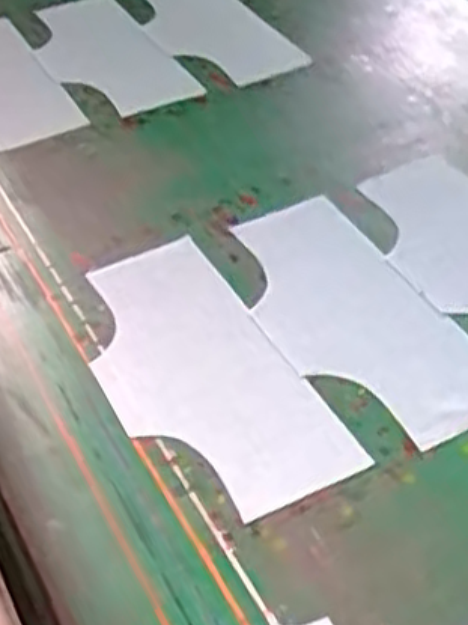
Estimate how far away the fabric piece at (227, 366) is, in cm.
82.4
